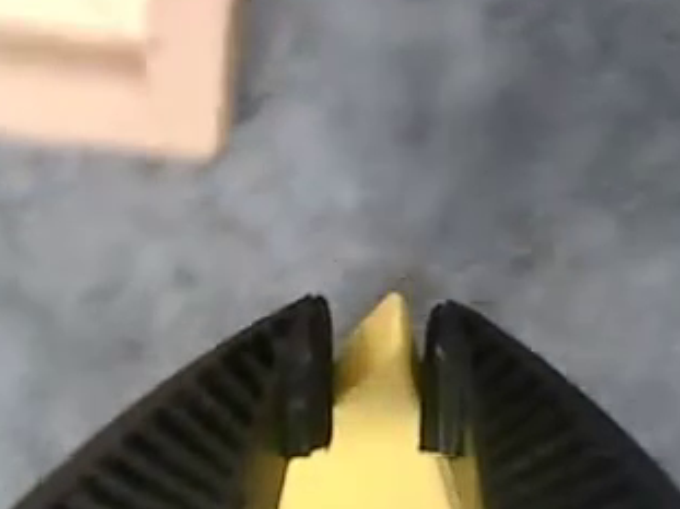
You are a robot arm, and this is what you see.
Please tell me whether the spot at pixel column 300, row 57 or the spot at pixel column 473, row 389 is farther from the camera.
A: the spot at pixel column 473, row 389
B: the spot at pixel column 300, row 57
B
